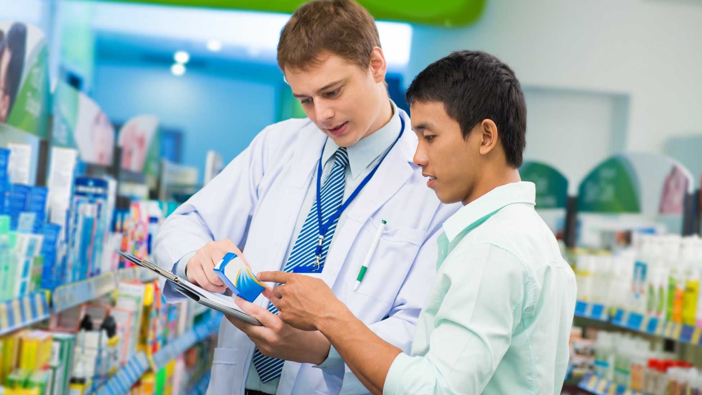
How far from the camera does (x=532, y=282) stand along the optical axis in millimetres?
1340

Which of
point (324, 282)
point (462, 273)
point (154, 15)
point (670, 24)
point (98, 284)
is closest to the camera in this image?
point (462, 273)

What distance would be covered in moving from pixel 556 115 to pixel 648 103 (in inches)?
39.2

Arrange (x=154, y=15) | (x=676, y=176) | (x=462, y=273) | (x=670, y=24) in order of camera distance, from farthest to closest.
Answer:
(x=154, y=15) > (x=670, y=24) > (x=676, y=176) > (x=462, y=273)

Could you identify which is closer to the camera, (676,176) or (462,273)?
(462,273)

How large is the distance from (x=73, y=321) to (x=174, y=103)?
9438mm

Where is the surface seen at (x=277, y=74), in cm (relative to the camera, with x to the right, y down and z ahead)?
(-123, -208, 1197)

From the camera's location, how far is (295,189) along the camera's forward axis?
209cm

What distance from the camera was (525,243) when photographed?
1354 mm

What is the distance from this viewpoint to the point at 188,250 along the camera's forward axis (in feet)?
6.53

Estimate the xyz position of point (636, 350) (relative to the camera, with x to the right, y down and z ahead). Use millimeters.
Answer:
(1923, 1027, 4781)

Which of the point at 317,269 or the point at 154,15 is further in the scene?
the point at 154,15

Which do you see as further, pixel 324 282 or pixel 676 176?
pixel 676 176

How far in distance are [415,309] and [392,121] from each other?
584 mm

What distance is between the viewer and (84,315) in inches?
121

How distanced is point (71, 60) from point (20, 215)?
8225mm

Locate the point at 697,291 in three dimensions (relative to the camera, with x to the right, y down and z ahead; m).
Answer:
(1.95, 0.53, 3.99)

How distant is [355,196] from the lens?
2.04 metres

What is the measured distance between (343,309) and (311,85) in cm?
70

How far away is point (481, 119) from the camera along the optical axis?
1.51m

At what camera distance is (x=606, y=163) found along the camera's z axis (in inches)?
247

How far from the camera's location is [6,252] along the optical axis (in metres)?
2.25

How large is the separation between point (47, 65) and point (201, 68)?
8785mm
